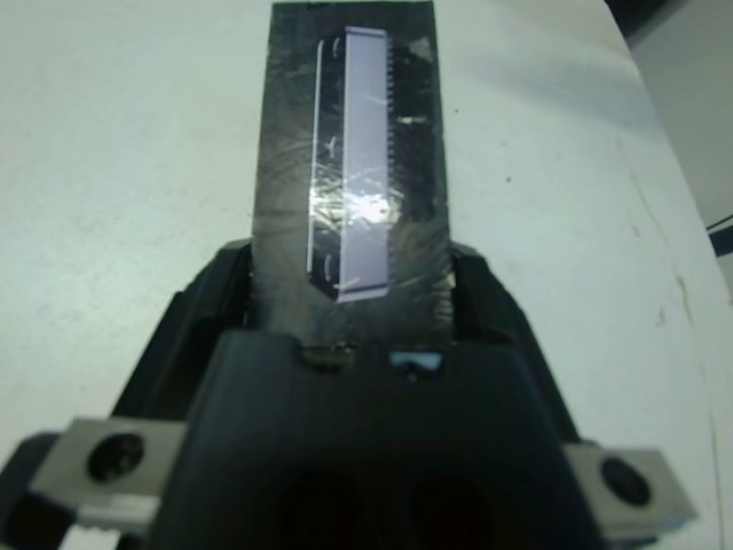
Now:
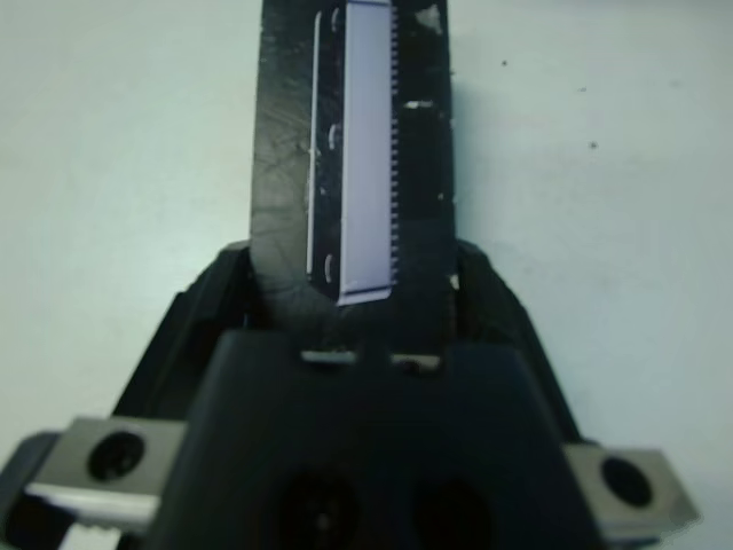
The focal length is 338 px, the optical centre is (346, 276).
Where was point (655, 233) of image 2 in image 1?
[519, 242]
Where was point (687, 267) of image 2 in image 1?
[536, 265]
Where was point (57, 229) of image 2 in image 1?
[41, 132]
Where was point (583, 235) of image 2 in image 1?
[478, 234]
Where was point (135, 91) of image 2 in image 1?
[144, 44]
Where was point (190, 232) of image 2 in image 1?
[185, 166]
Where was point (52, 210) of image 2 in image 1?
[37, 114]
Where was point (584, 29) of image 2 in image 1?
[487, 114]
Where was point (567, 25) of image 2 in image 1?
[477, 109]
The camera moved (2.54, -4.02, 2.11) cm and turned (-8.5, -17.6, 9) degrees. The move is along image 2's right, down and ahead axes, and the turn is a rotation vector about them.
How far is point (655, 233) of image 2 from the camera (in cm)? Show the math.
Same point in image 1: (519, 242)
Lens distortion: small
Corrected for the turn = (519, 242) rotated by (8.5, 17.6, -9) degrees = (676, 130)
Parallax in y = 130 - 233 = -103 px
Pixels from centre = 130 - 276 = -146 px
Depth = (focal length × move down - pixels from centre × move ahead) / parallax = (338 × (-4.02) - (-146) × 2.11) / (-103) = (-1358.76 - (-308.06)) / (-103) = -1050.7 / (-103) = 10.2 cm
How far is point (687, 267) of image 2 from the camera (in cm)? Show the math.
Same point in image 1: (536, 265)
Lens distortion: small
Corrected for the turn = (536, 265) rotated by (8.5, 17.6, -9) degrees = (705, 155)
Parallax in y = 155 - 267 = -112 px
Pixels from centre = 155 - 276 = -121 px
Depth = (focal length × move down - pixels from centre × move ahead) / parallax = (338 × (-4.02) - (-121) × 2.11) / (-112) = (-1358.76 - (-255.31)) / (-112) = -1103.45 / (-112) = 9.9 cm
